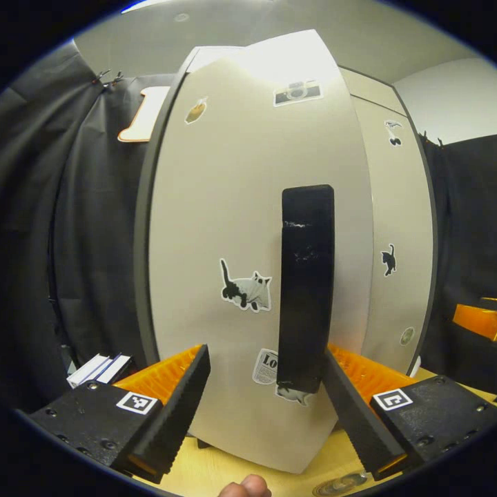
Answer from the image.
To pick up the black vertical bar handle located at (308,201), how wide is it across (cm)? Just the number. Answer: 3.0
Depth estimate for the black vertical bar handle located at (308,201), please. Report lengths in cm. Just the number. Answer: 12.0
